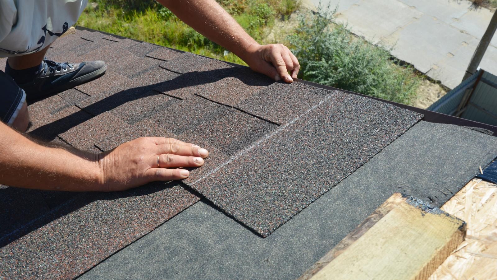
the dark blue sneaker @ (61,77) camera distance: 4 feet.
